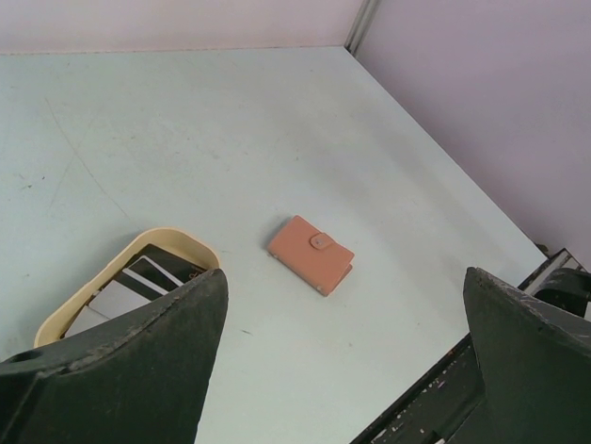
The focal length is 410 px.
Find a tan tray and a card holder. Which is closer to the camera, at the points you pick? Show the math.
Tan tray: at (171, 239), depth: about 47.5 cm
Card holder: at (304, 247), depth: about 56.2 cm
Compare the depths: 47.5 < 56.2
Closer: tan tray
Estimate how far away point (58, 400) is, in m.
0.063
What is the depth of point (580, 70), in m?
0.732
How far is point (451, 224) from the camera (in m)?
0.755
